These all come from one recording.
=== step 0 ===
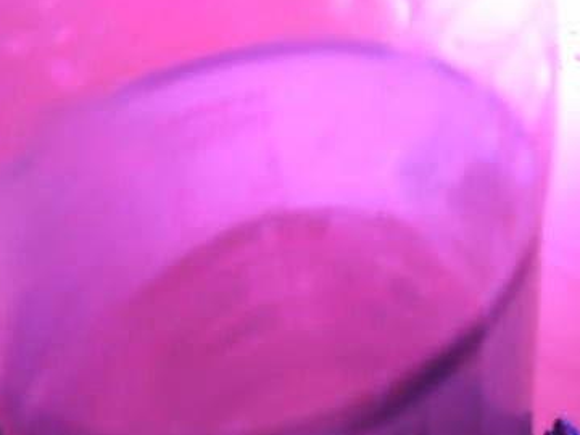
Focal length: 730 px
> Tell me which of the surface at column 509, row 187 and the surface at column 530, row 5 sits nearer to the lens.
The surface at column 509, row 187 is the nearer one.
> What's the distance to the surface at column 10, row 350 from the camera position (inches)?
9.7 inches.
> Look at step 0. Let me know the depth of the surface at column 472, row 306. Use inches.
Depth: 9.1 inches.
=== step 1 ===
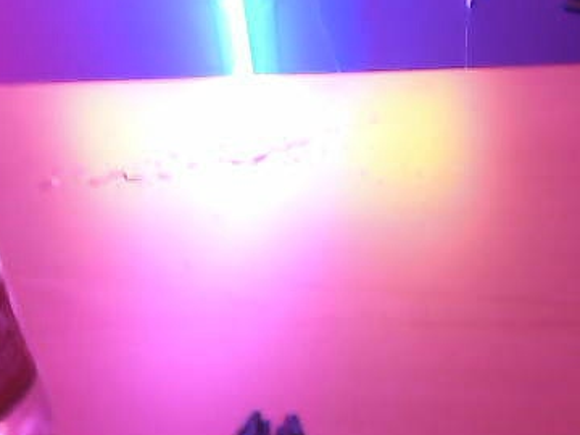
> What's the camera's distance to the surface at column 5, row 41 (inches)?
I'd estimate 77.1 inches.
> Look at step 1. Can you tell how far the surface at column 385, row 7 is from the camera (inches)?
Its depth is about 68.8 inches.
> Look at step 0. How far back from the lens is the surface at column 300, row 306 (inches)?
Estimated at 9.3 inches.
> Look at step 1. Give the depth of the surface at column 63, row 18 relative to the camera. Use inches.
Maybe 75.1 inches.
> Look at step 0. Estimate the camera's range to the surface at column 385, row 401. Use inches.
It's roughly 8.2 inches from the lens.
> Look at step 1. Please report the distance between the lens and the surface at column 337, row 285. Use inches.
Around 16.5 inches.
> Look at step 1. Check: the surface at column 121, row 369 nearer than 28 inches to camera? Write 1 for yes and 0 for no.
1
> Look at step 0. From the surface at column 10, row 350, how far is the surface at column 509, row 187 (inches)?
Estimated: 7.1 inches.
